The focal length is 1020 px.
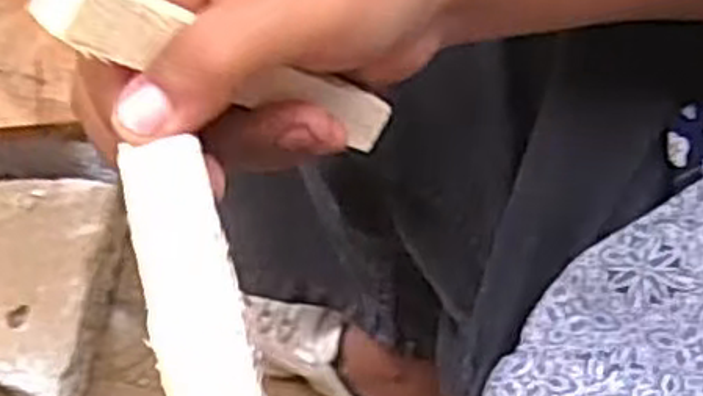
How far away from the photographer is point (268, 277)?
657mm

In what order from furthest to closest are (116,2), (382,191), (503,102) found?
(382,191) → (503,102) → (116,2)

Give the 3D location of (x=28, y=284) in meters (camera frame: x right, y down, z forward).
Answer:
(-0.236, 0.063, 0.746)

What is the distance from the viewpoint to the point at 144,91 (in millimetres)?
276

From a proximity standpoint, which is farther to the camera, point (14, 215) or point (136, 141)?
point (14, 215)

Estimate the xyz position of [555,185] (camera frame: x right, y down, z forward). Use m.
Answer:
(0.087, -0.005, 0.438)

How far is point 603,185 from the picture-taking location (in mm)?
437

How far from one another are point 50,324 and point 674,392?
0.508m

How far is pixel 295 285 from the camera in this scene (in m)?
0.660

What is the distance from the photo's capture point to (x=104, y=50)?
272 mm

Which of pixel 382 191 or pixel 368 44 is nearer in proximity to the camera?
pixel 368 44

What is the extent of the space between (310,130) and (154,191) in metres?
0.057

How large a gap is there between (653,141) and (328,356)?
13.00 inches

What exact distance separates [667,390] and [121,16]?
0.729 feet

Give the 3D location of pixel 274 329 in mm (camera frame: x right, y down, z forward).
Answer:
(-55, 95, 732)

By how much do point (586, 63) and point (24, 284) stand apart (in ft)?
1.521

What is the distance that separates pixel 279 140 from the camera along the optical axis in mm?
310

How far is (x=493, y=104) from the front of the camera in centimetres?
43.4

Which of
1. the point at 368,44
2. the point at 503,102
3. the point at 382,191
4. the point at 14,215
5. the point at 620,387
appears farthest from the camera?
the point at 14,215

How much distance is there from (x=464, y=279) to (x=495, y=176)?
0.242ft

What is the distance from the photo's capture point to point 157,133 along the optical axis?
274 mm

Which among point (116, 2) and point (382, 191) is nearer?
point (116, 2)

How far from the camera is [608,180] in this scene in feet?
1.431
